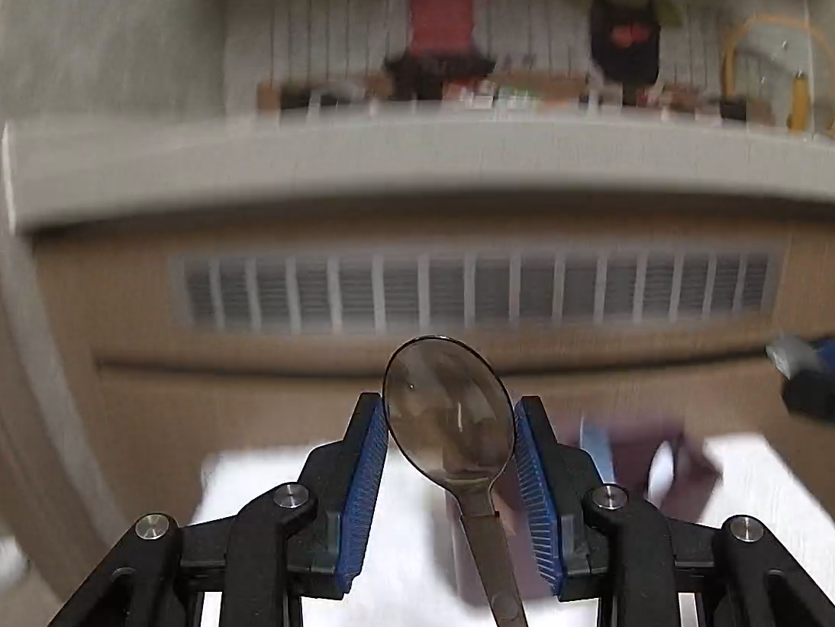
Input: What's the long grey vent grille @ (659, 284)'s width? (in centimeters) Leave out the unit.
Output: 6
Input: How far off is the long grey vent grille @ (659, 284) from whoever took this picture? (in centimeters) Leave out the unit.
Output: 39
